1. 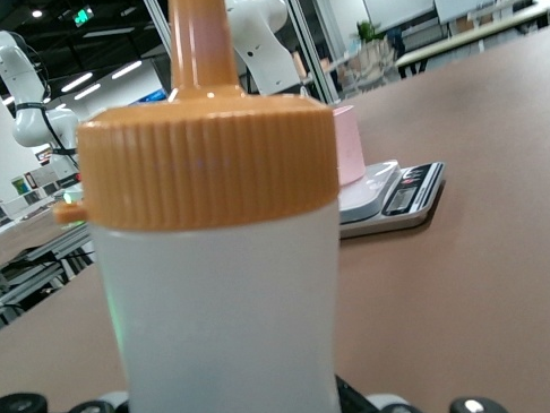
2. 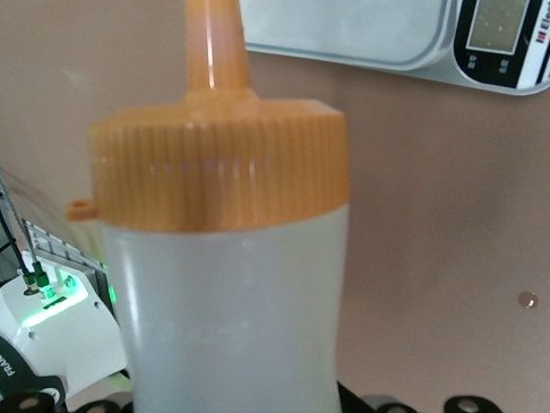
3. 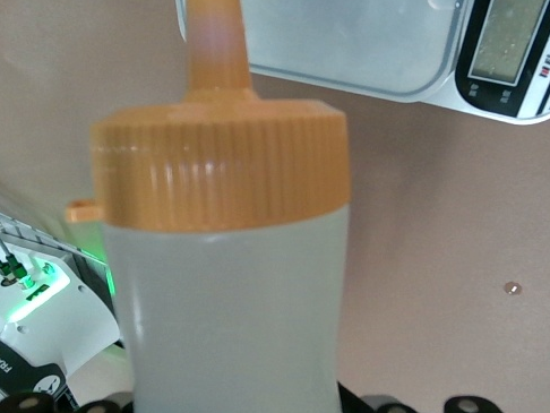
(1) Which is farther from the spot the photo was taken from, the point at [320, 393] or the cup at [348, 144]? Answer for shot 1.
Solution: the cup at [348, 144]
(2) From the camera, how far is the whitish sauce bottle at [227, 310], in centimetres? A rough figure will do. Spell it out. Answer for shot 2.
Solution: eight centimetres
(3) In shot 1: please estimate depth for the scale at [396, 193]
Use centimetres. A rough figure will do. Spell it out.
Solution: forty-eight centimetres
